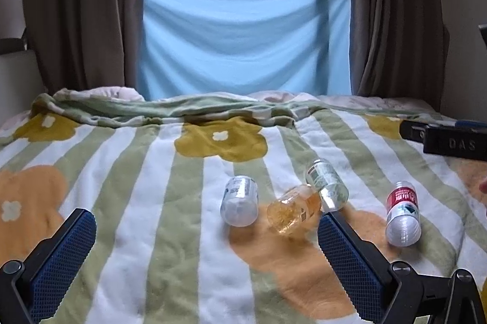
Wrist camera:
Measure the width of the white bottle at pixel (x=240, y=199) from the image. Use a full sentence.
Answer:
The white bottle at pixel (x=240, y=199) is approximately 5.7 centimeters in width.
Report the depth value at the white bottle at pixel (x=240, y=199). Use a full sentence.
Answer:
The estimated depth of the white bottle at pixel (x=240, y=199) from the camera is 39.8 centimeters.
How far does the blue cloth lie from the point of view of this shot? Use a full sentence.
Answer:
The blue cloth sits 119.3 centimeters from the camera.
